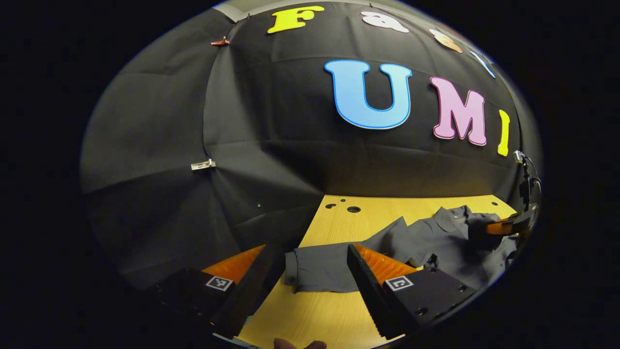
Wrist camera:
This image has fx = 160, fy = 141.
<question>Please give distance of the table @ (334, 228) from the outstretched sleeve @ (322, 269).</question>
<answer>My estimate is 199 millimeters.</answer>
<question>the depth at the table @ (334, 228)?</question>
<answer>About 458 millimeters from the camera.</answer>
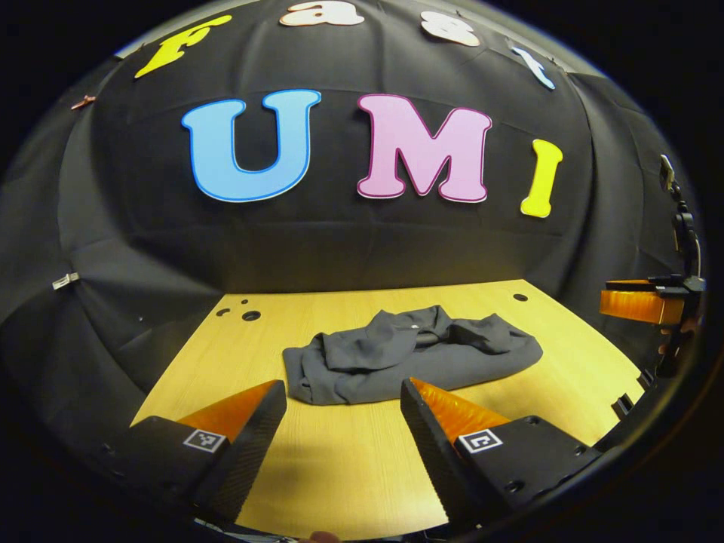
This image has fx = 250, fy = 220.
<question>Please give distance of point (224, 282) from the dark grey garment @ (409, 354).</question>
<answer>My estimate is 567 millimeters.</answer>
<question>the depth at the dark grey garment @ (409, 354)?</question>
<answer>About 388 millimeters from the camera.</answer>
